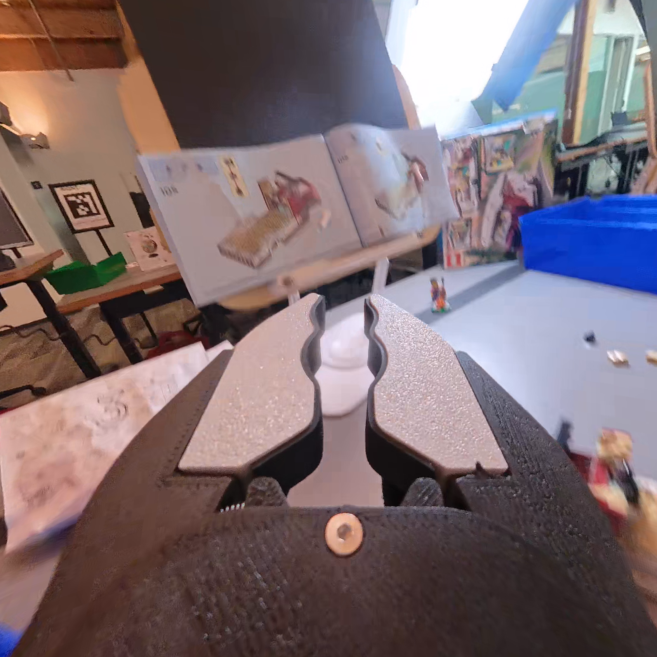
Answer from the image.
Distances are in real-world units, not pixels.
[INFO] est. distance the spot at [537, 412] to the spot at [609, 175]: 4.96 metres
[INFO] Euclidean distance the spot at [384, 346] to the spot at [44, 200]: 6.54 metres
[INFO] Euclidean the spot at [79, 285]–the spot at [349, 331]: 1.49 metres
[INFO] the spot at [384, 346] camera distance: 0.10 metres
